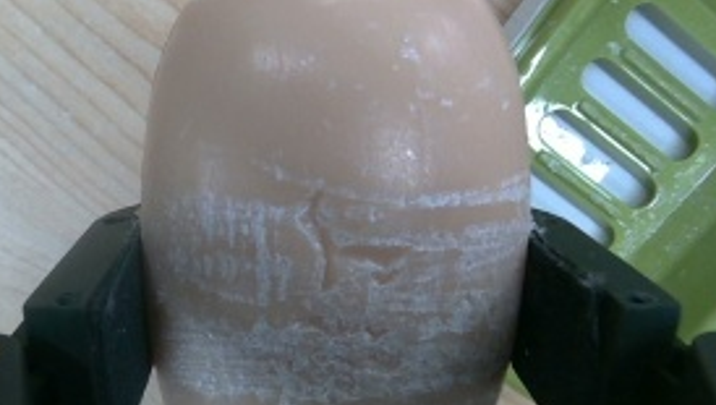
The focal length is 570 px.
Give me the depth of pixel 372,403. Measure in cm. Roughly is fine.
8 cm
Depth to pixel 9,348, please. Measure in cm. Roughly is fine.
6 cm
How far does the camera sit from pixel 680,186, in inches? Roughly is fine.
7 in
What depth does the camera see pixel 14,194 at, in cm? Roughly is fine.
16 cm
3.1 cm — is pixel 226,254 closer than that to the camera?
nope
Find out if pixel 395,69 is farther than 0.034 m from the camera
yep
